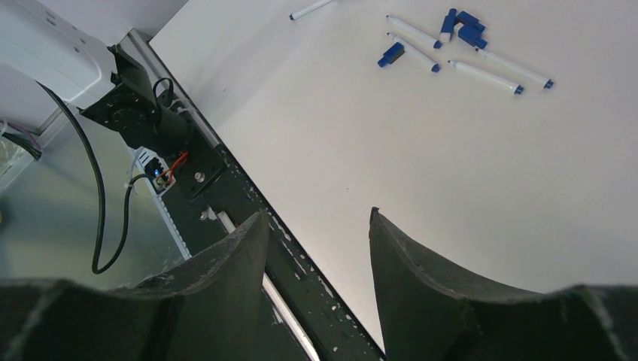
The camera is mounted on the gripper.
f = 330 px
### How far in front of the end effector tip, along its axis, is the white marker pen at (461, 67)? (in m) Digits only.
0.242

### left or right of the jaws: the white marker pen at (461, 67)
right

